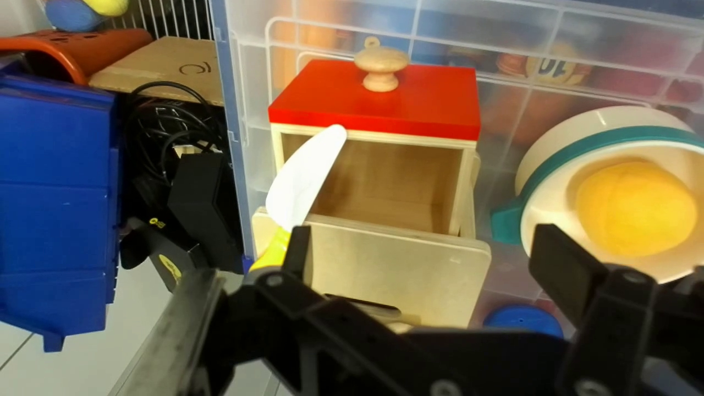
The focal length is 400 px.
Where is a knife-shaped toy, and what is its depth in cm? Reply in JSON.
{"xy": [308, 175], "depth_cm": 22.2}
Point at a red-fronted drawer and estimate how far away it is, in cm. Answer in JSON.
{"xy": [330, 105], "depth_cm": 22.6}
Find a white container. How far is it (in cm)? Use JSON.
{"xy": [599, 132], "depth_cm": 24.8}
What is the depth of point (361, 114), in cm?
21.6
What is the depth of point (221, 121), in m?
0.526
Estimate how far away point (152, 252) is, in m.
0.678
